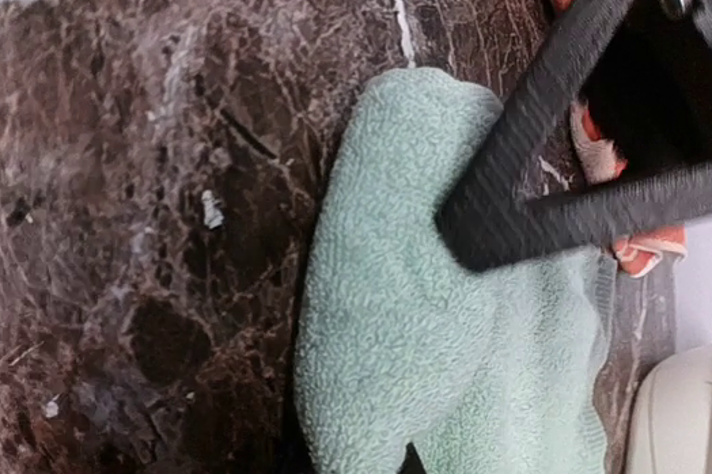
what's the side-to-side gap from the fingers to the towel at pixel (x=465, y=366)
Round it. 0.02 m to the right
